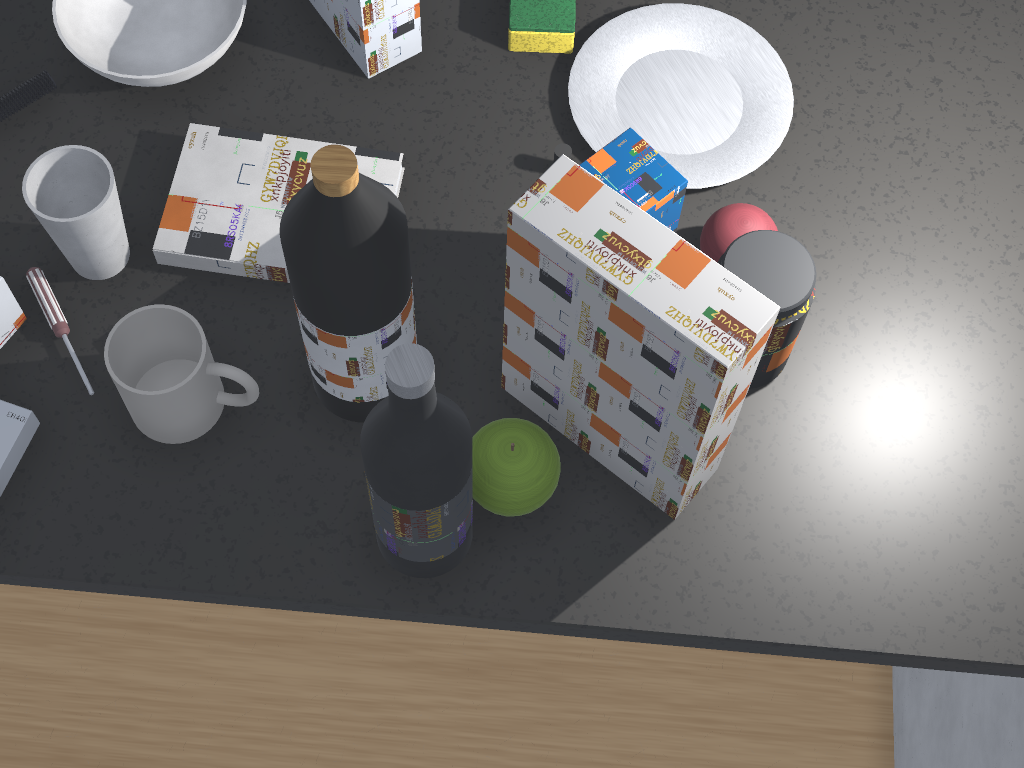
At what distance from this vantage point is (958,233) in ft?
4.305

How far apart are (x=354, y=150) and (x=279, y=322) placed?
0.170 meters

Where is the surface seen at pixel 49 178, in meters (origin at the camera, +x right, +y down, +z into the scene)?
(-0.374, -0.166, 1.212)

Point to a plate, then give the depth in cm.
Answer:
[684,90], 136.6 cm

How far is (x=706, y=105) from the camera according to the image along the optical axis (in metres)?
1.360

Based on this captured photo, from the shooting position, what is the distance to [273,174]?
4.248 feet

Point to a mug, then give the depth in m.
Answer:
(163, 363), 1.237 m

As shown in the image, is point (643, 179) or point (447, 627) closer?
point (643, 179)

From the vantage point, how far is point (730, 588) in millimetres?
1169

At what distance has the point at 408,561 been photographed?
1.134m

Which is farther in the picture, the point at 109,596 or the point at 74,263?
the point at 109,596

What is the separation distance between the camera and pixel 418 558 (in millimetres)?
1124

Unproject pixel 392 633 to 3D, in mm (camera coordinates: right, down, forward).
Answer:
(-154, 322, 1934)

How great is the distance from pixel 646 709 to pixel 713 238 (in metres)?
0.847

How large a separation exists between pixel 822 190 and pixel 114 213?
0.609m

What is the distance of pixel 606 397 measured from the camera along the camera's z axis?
3.626 ft

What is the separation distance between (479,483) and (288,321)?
239 millimetres

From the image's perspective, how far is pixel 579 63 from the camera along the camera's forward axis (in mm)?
1362

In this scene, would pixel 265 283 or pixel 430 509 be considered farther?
pixel 265 283
